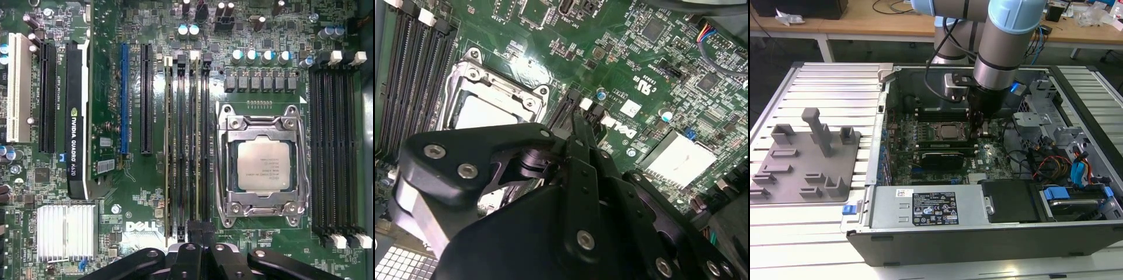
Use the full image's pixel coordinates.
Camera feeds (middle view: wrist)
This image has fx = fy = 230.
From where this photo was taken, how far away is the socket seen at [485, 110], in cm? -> 18.3 centimeters
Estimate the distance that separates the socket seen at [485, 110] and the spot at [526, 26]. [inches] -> 2.8 inches
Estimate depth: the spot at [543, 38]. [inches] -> 6.3 inches
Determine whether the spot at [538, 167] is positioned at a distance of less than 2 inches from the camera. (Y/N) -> N
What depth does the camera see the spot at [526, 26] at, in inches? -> 6.1 inches
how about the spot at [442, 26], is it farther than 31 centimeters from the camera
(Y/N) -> N
